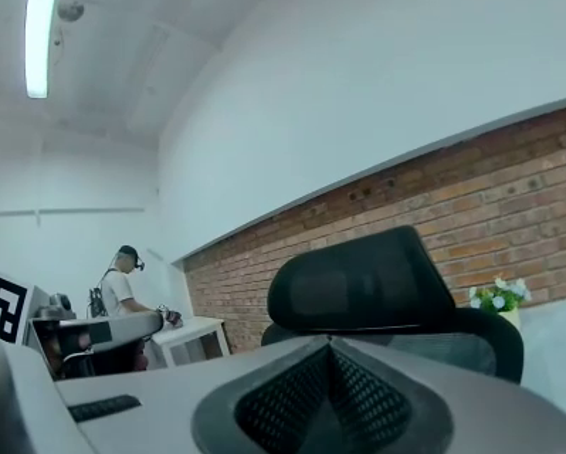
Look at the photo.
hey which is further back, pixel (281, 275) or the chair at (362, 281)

pixel (281, 275)

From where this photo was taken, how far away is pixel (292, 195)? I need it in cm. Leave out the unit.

101.6

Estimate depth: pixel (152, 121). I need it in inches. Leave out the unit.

91.7

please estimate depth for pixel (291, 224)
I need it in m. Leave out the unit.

1.219

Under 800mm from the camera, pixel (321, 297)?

Yep

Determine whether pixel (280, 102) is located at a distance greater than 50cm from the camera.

Yep

